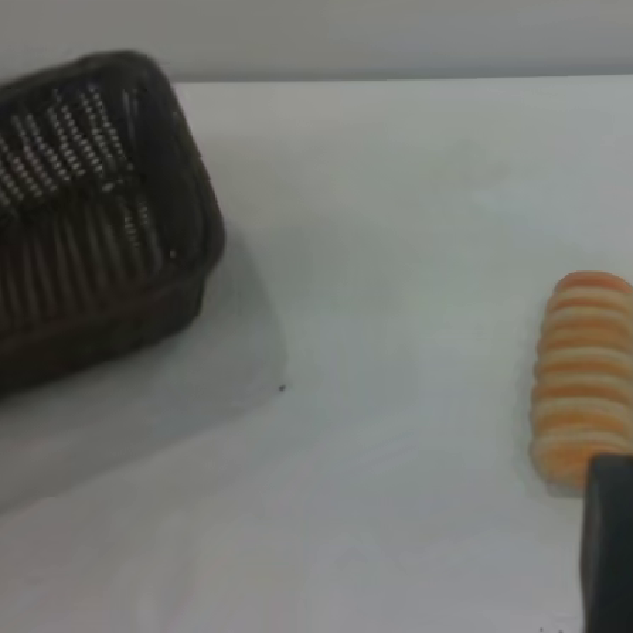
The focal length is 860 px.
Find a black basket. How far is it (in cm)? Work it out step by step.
Position in the image: (97, 230)
Edge pixels: (16, 80), (108, 357)
Size in pixels = sqrt((108 - 16)^2 + (357 - 80)^2) = 292 px
Physical size ≈ 19.9 cm
Distance = focal length * physical size / size in pixels = 860 * 19.9 / 292 = 58.6 cm
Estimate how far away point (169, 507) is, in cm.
52.2
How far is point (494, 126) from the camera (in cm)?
70.2
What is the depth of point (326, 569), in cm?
48.5
